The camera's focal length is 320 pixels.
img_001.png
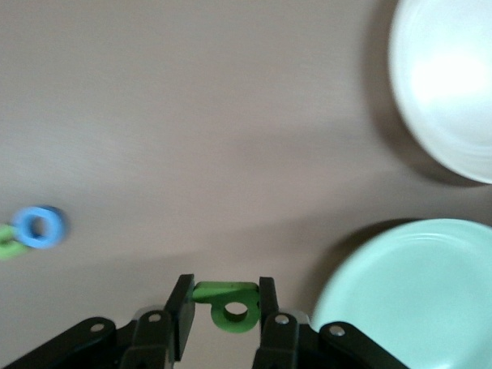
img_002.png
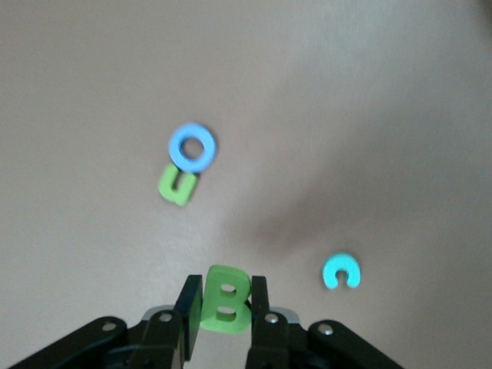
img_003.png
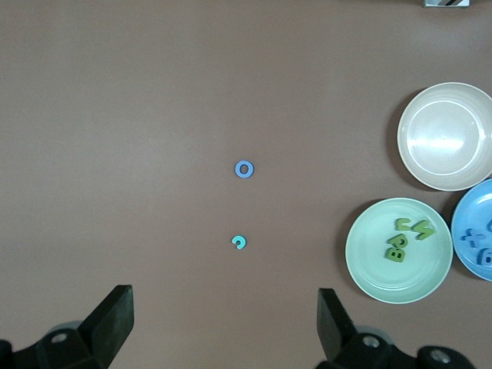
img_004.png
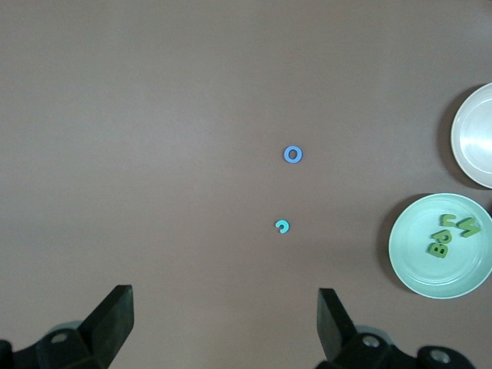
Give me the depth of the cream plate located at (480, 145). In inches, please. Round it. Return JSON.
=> {"value_in": 23}
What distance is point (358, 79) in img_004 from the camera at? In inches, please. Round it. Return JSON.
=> {"value_in": 23}
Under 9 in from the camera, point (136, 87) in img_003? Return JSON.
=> {"value": false}
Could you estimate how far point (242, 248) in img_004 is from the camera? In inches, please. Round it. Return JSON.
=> {"value_in": 24}
